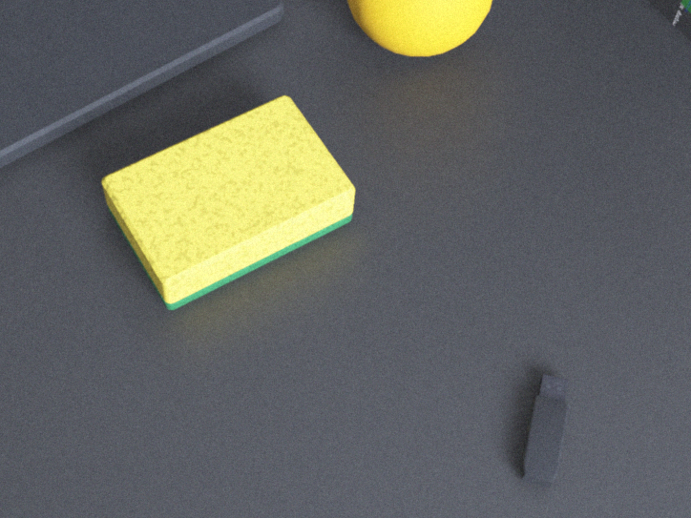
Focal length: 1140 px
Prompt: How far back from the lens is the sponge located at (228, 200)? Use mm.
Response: 539 mm

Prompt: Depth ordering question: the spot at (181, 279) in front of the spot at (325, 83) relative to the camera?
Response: yes

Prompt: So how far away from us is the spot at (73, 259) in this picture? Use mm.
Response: 552 mm

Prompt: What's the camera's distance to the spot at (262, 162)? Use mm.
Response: 550 mm

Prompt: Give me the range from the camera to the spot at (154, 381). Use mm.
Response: 523 mm

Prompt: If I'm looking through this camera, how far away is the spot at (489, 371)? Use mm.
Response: 534 mm

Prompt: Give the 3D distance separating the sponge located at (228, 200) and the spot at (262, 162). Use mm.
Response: 27 mm

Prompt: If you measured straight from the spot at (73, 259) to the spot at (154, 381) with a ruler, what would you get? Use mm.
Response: 76 mm

